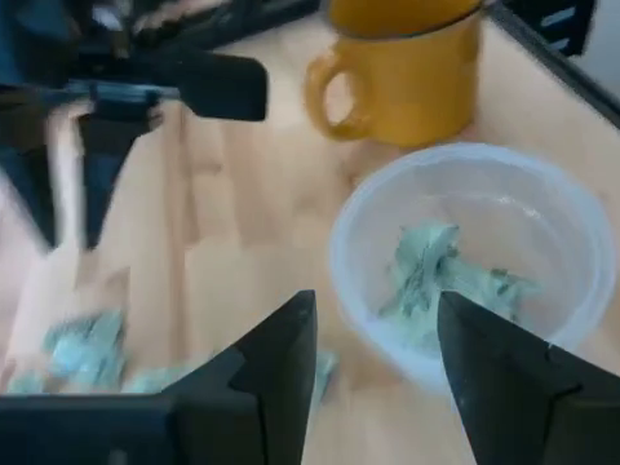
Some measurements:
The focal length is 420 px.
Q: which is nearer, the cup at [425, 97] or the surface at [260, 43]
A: the cup at [425, 97]
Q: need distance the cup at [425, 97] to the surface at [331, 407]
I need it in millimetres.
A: 203mm
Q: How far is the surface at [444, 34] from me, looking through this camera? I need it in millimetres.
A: 241mm
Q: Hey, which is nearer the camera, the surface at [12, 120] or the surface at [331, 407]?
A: the surface at [12, 120]
